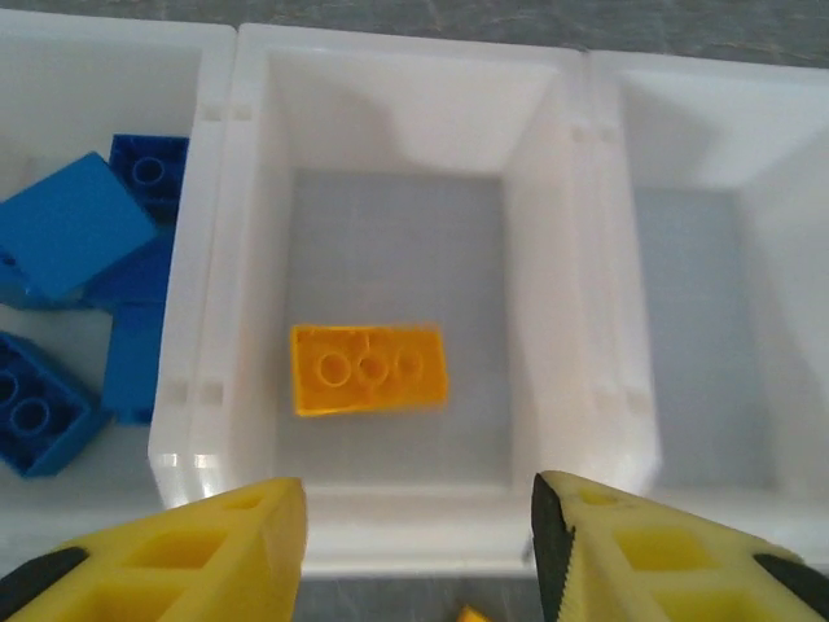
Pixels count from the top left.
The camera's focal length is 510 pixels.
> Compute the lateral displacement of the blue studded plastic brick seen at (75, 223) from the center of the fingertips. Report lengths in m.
Best guess: 0.106 m to the left.
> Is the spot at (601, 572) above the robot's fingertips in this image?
Nope.
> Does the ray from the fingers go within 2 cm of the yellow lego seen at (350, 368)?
Nope
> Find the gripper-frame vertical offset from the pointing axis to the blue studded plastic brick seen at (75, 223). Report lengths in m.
You'd move 0.028 m up.
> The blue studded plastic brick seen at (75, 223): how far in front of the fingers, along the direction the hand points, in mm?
Around 83 mm to go.
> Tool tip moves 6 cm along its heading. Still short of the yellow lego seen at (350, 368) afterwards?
Yep
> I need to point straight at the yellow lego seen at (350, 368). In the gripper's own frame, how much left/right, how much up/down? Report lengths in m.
Move 0.025 m to the left and 0.032 m down.
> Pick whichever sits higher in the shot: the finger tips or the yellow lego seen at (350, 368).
In the shot, the yellow lego seen at (350, 368) appears higher than the finger tips.
